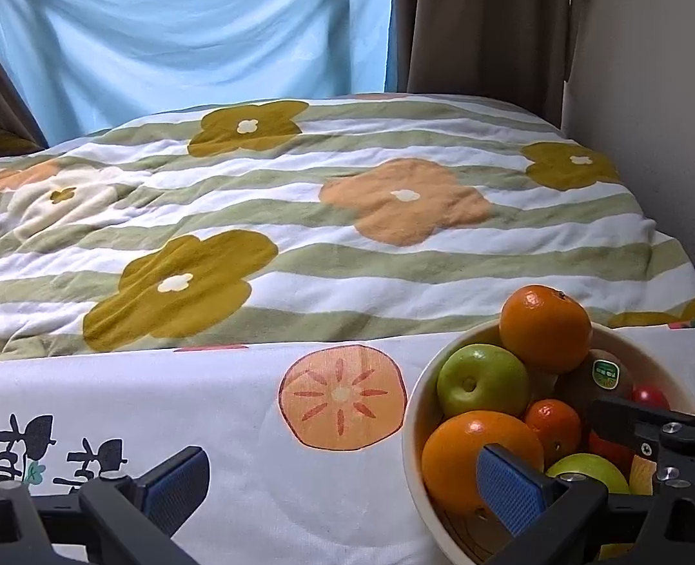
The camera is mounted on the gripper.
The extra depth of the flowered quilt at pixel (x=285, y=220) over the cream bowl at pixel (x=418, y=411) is 52.4 cm.
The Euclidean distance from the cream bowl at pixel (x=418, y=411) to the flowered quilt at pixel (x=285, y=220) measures 56.9 cm.
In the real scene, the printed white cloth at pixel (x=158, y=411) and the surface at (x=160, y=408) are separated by 0.3 cm, point to point.
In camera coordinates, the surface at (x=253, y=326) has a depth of 58.3 cm.
